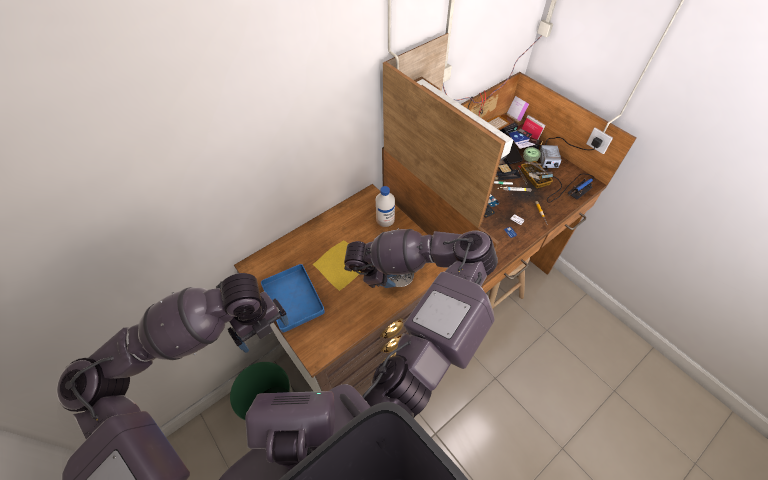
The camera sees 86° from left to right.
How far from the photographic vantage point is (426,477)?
662 mm

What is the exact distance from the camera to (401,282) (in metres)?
1.408

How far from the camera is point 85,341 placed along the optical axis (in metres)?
1.255

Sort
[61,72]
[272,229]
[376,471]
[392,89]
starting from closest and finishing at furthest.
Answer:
[376,471], [61,72], [392,89], [272,229]

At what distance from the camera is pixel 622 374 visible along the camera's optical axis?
2056 millimetres

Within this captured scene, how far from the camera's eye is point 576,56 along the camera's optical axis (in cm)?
166.8

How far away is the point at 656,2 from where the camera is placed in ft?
4.456

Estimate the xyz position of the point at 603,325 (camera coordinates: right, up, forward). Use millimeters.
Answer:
(1170, -456, 2210)

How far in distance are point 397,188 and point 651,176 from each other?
1.034 metres

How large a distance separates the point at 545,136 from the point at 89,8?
5.611 feet

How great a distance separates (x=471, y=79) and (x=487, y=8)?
0.885 feet

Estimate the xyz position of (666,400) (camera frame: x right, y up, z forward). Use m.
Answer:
(1.350, -0.767, 1.982)

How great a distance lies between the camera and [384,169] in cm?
163.0

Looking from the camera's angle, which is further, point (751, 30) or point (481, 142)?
point (751, 30)

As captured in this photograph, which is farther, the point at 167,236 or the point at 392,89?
the point at 392,89

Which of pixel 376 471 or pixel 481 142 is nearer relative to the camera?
pixel 376 471

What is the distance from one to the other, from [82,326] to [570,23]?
199.0cm

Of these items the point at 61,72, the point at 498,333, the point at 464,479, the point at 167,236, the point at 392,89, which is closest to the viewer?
the point at 464,479

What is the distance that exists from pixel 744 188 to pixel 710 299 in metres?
0.553

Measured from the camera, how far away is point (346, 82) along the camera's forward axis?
4.133 feet

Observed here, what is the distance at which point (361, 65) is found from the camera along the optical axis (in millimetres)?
1255

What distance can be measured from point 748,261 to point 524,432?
113.5 cm

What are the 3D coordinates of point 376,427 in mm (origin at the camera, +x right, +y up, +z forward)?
(-12, -300, 664)
